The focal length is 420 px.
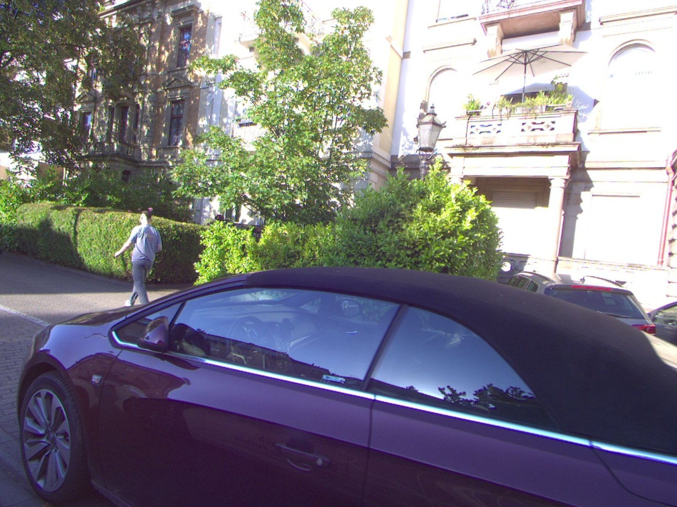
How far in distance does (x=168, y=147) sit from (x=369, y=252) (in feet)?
61.0

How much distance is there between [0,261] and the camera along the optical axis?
42.0ft

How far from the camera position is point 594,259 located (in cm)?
1188

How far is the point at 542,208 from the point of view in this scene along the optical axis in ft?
41.0

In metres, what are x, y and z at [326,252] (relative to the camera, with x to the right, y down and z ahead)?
(-0.21, -0.01, 7.11)

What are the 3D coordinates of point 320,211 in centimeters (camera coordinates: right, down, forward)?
(-44, -99, 1034)

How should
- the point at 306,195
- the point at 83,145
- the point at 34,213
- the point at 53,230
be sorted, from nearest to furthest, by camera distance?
the point at 306,195 < the point at 53,230 < the point at 34,213 < the point at 83,145

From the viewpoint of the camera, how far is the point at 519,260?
37.2ft

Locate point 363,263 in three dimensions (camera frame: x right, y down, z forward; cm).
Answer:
(40, 16, 678)

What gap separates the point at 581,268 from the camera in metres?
10.7

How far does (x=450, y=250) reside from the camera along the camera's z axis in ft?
21.6

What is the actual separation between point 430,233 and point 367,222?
1032mm

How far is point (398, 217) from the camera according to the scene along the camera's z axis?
23.0 ft

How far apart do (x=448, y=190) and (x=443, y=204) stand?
13.3 inches

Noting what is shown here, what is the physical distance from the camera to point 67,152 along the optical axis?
18858 mm

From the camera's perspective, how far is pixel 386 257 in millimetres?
6666

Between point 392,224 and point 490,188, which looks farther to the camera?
point 490,188

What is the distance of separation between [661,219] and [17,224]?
18636mm

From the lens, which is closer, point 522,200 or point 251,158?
point 251,158

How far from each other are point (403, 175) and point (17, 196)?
13600 millimetres

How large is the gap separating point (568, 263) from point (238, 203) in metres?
8.38

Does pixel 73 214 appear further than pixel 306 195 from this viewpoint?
Yes

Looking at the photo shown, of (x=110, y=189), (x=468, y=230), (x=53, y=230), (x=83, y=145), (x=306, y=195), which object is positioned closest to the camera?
(x=468, y=230)
